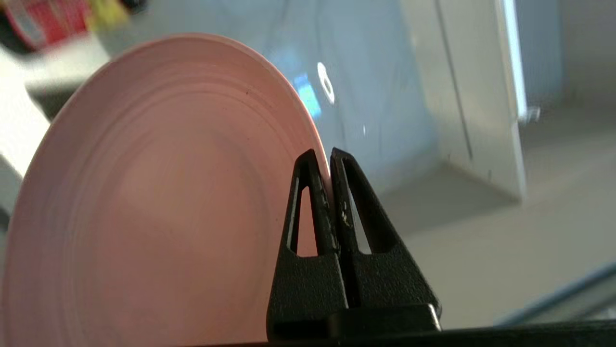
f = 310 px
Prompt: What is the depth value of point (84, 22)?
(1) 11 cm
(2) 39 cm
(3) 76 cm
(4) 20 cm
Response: 2

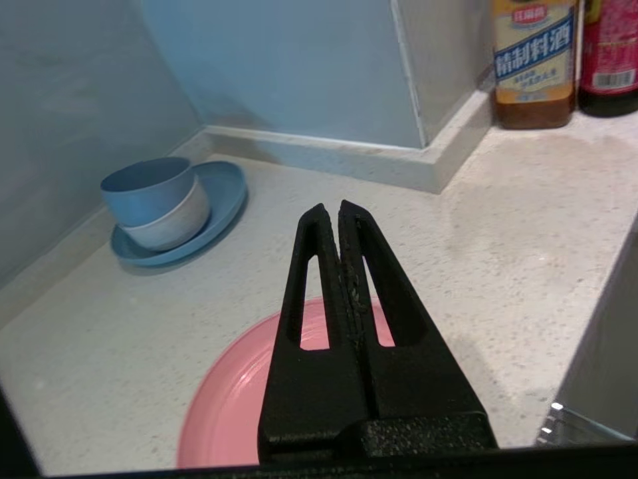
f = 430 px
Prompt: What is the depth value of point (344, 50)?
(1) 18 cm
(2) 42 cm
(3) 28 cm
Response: 2

